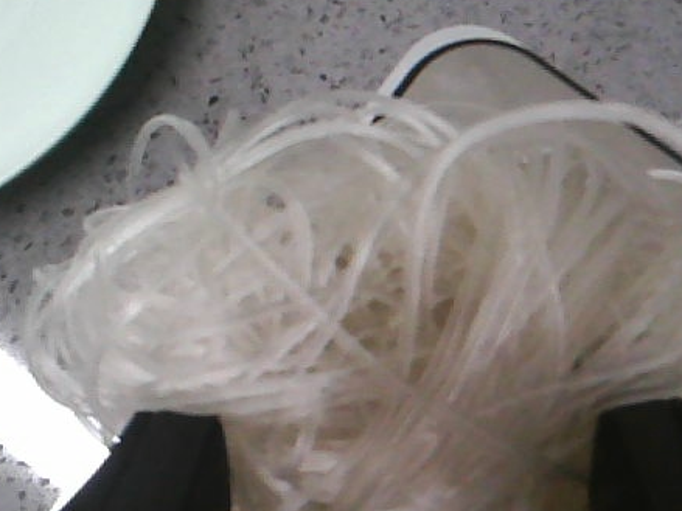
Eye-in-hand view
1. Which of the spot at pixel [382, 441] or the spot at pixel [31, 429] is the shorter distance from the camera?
The spot at pixel [382, 441].
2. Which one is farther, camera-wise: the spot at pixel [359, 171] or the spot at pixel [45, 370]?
The spot at pixel [45, 370].
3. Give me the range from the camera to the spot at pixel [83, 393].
Approximately 13.6 centimeters.
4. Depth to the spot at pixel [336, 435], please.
Approximately 11.0 centimeters.
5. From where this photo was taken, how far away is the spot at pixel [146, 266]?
Approximately 12.2 centimeters.
